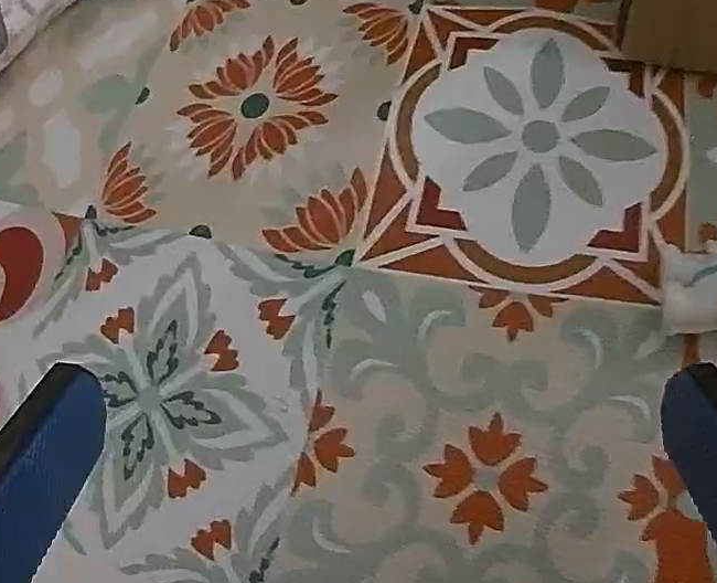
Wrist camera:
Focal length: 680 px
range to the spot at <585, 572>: 150 millimetres
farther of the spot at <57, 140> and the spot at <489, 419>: The spot at <57, 140>
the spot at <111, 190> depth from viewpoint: 216 millimetres
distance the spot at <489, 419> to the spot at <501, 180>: 69 millimetres
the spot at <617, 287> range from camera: 175 millimetres
